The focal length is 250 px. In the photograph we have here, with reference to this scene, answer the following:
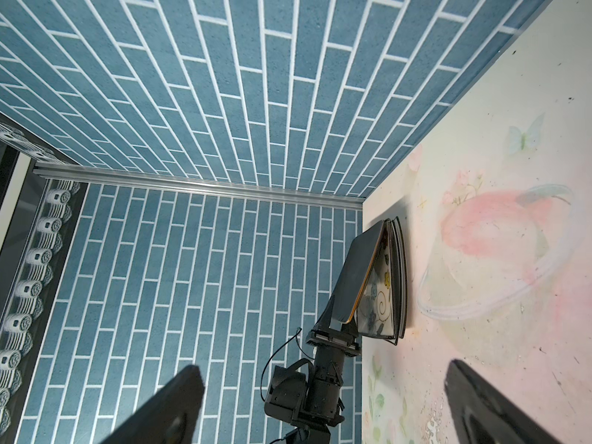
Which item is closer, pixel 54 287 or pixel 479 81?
pixel 479 81

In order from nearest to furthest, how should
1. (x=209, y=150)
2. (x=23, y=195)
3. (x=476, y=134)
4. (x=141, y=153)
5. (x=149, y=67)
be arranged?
1. (x=476, y=134)
2. (x=149, y=67)
3. (x=209, y=150)
4. (x=141, y=153)
5. (x=23, y=195)

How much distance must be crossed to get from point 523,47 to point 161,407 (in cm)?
41.9

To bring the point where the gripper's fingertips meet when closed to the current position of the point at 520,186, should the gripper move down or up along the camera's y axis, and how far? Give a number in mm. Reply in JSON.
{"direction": "up", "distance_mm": 90}

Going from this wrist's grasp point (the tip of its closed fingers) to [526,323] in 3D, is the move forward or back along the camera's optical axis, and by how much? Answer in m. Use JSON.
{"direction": "forward", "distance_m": 0.134}

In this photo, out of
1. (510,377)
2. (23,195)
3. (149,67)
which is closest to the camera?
(510,377)

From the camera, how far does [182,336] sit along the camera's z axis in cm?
71.1

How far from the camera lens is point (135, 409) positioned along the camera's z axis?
66.1 cm

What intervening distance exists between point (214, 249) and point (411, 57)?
66.3 centimetres

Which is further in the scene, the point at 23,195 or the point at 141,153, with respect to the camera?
the point at 23,195

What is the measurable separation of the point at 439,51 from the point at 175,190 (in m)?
0.756

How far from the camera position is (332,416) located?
387 mm

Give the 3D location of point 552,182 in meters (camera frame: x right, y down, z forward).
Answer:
(0.245, -0.036, 0.217)

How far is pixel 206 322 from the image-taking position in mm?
725

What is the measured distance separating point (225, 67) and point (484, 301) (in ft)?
1.549

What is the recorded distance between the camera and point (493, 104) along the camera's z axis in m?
0.297

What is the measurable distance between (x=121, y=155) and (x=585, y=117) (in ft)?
2.864

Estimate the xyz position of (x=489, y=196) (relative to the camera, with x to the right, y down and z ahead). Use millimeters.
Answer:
(241, -29, 289)

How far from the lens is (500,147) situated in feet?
0.922

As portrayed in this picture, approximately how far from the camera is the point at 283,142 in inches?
22.71

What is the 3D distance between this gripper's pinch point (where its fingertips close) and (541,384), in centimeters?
26.3

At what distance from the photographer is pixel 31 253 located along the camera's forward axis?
75.3 centimetres

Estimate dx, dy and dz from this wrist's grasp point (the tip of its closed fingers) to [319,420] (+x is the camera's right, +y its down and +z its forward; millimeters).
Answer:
(30, 246, 299)

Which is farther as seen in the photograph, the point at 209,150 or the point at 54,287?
the point at 54,287

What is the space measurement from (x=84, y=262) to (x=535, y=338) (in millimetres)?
971

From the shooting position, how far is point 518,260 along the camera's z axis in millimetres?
242

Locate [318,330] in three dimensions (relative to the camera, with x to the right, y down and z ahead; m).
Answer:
(0.043, 0.186, 0.447)
